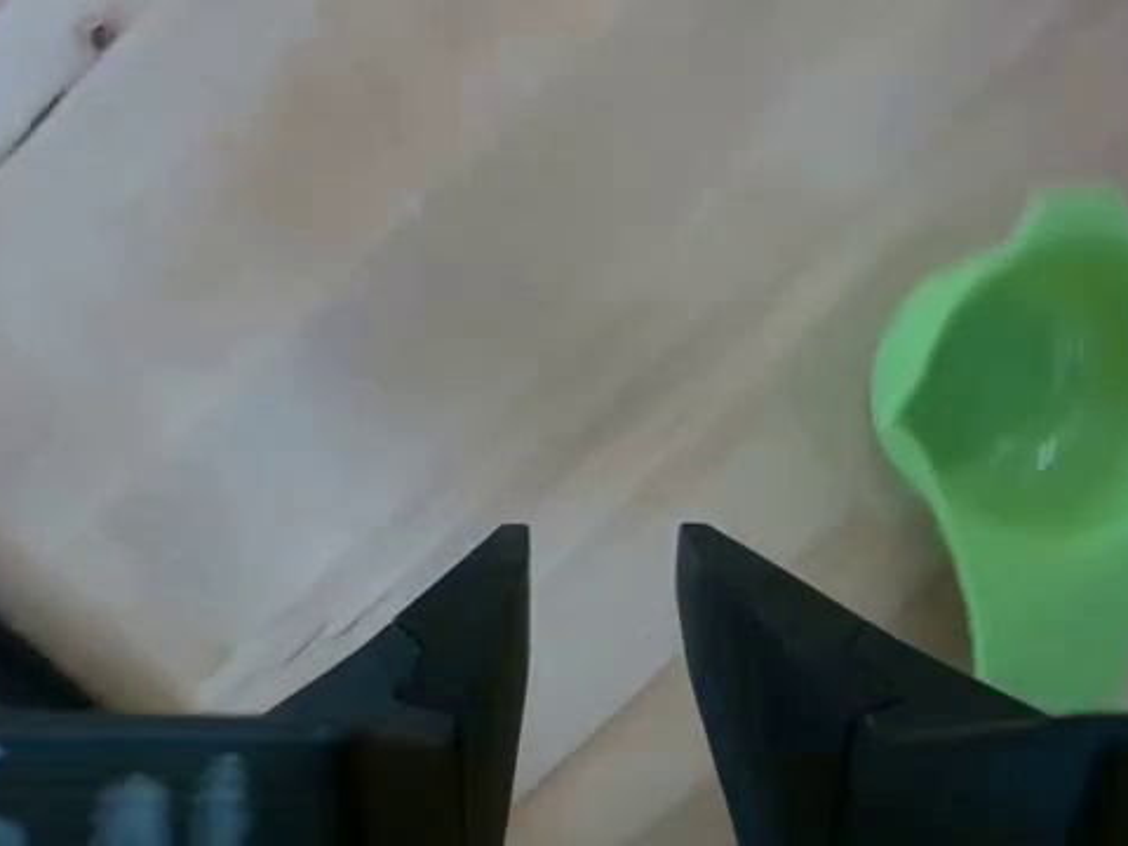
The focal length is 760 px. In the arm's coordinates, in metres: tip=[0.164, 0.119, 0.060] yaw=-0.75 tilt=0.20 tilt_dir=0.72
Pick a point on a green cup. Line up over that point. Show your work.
Green cup: pixel (1058, 424)
Spot straight below the gripper: (580, 463)
Offset right in the image ~ 0.111 m
Offset up in the image ~ 0.010 m
Image right, in the arm's axes = (cos(yaw), sin(yaw)) = (cos(-0.75), sin(-0.75)) = (0.732, -0.682)
Image up, in the arm's axes = (-sin(yaw), cos(yaw)) = (0.682, 0.732)
Move = offset right * image right + offset up * image up = 0.111 * (0.732, -0.682) + 0.010 * (0.682, 0.732) = (0.088, -0.068) m
New position = tip + move = (0.164, 0.119) + (0.088, -0.068) = (0.252, 0.051) m
Distance to move = sqrt(0.088**2 + (-0.068)**2) = 0.111 m
Lined up before moving (within 0.02 m)? 0.111 >= 0.02, so no
